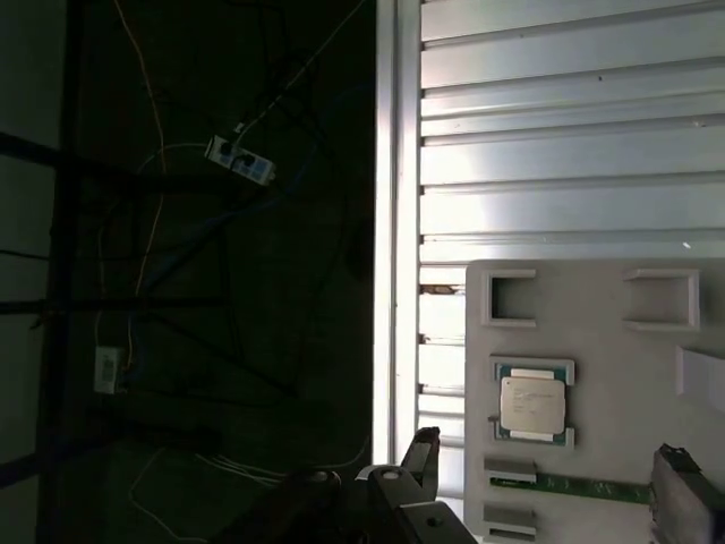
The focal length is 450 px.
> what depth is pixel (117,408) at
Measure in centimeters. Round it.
It's 144 centimeters away.
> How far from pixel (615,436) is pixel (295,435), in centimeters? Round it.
I'd say 104 centimeters.
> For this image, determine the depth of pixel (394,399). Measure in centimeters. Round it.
36 centimeters from the camera.
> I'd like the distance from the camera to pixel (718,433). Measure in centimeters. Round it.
That's 29 centimeters.
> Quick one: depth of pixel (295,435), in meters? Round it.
The depth is 1.23 meters.
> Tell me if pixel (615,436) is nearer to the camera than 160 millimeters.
no
